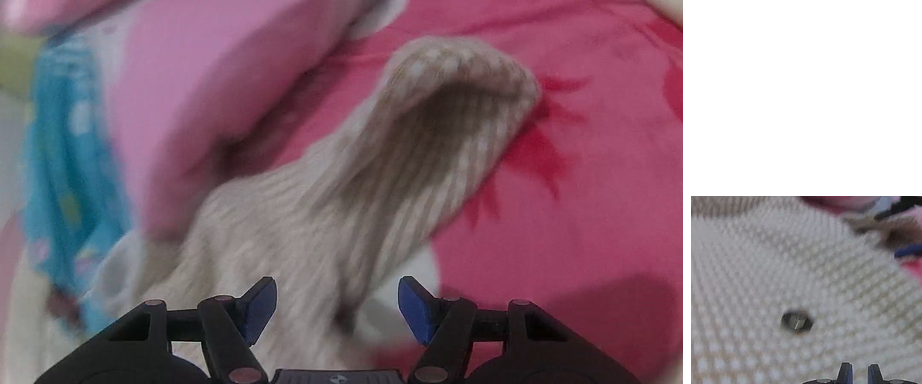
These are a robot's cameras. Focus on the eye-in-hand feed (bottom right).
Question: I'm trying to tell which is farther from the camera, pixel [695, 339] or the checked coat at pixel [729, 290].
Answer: The checked coat at pixel [729, 290].

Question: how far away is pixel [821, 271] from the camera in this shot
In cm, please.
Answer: 28.2 centimetres.

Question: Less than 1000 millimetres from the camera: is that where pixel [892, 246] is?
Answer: Yep.

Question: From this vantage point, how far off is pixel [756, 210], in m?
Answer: 0.381 metres.

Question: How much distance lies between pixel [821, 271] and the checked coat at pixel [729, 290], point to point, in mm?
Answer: 110 millimetres.

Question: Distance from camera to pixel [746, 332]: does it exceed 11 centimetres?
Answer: Yep.

